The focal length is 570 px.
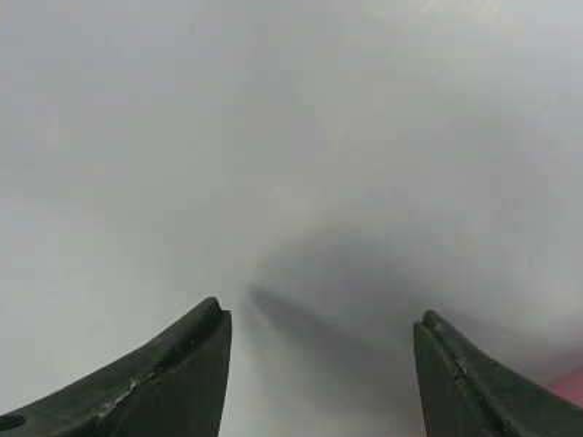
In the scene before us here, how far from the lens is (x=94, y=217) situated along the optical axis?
0.185m

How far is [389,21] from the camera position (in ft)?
0.462

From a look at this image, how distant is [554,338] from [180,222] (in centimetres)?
11.0

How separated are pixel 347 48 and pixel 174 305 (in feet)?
0.305

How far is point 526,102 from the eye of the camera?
0.132m

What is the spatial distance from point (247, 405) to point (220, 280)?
41 mm

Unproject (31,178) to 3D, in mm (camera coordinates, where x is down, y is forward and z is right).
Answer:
(-13, 191, -83)

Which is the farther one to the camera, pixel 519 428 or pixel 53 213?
pixel 53 213

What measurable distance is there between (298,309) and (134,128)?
0.234 ft

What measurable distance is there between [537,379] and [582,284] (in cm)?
2.8

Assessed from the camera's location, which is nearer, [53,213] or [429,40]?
[429,40]

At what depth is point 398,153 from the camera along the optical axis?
146 mm

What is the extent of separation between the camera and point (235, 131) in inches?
6.36

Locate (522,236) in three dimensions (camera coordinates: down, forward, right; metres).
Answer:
(0.004, 0.138, 0.058)

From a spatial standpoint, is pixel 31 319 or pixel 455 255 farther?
pixel 31 319

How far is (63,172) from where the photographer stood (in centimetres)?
18.6

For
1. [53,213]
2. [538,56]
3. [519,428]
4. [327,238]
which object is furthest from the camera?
[53,213]

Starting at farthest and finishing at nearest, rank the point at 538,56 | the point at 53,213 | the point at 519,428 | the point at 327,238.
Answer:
the point at 53,213, the point at 327,238, the point at 538,56, the point at 519,428

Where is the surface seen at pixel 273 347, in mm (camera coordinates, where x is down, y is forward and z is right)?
(39, 170, -5)

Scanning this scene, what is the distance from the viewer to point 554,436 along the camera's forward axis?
0.066m

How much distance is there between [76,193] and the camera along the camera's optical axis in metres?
0.185

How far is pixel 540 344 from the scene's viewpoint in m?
0.141

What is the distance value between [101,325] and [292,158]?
3.50 inches
